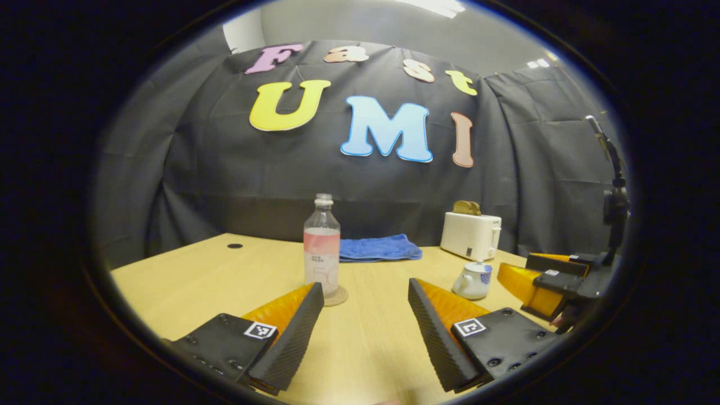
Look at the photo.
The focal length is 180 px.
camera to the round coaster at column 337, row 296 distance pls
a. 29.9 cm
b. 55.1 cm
a.
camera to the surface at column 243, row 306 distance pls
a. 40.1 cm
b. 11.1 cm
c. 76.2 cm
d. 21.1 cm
d.
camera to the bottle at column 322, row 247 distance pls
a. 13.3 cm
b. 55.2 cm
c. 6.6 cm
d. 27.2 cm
d.
